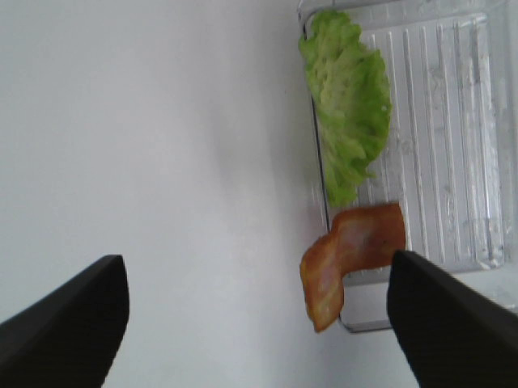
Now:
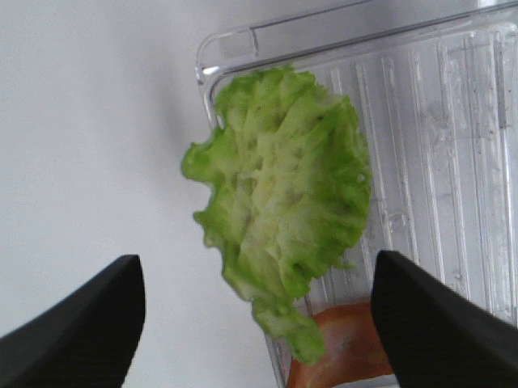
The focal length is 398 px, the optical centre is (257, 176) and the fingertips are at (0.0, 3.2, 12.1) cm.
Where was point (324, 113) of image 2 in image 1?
[363, 57]
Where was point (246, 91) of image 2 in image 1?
[326, 24]
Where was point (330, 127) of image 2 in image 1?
[366, 71]
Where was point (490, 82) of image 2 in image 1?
[469, 51]
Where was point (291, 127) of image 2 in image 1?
[344, 62]
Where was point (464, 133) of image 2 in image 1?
[453, 84]
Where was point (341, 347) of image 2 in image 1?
[362, 242]
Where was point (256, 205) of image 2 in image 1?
[321, 105]
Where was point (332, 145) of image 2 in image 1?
[366, 83]
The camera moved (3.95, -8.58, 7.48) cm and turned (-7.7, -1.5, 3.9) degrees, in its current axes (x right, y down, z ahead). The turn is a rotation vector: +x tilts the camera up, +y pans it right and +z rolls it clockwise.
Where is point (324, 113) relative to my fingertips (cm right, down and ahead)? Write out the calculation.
In image 1: (363, 57)
Lens distortion: small
With the camera's turn undone = (363, 57) rotated by (7.7, 1.5, -3.9) degrees = (369, -13)
Shift in y = -13 - 113 = -126 px
Pixels from centre = -13 - 176 = -189 px
Depth = (focal length · move down - pixels from centre · move ahead) / shift = (398 · (-8.58) - (-189) · 7.48) / (-126) = (-3414.84 - (-1413.72)) / (-126) = -2001.12 / (-126) = 15.9 cm
Right of the camera = (x - centre x) · depth / focal length = (324 - 257) · 15.9 / 398 = 2.7 cm
Down from the camera = (y - centre y) · depth / focal length = (113 - 176) · 15.9 / 398 = -2.5 cm
From the fingertips = (right, down, depth) - fingertips = (2.7, -2.5, 15.9) - (0.0, 3.2, 12.1) = (2.7, -5.7, 3.8) cm
Between the fingers? no
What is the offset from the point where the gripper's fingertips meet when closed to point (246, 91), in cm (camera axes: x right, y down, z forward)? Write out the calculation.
In image 1: (326, 24)
Lens distortion: small
With the camera's turn undone = (326, 24) rotated by (7.7, 1.5, -3.9) degrees = (328, -47)
Shift in y = -47 - 91 = -138 px
Pixels from centre = -47 - 176 = -223 px
Depth = (focal length · move down - pixels from centre · move ahead) / shift = (398 · (-8.58) - (-223) · 7.48) / (-138) = (-3414.84 - (-1668.04)) / (-138) = -1746.8 / (-138) = 12.7 cm
Right of the camera = (x - centre x) · depth / focal length = (246 - 257) · 12.7 / 398 = -0.4 cm
Down from the camera = (y - centre y) · depth / focal length = (91 - 176) · 12.7 / 398 = -2.7 cm
From the fingertips = (right, down, depth) - fingertips = (-0.4, -2.7, 12.7) - (0.0, 3.2, 12.1) = (-0.4, -5.9, 0.6) cm
Between the fingers? no
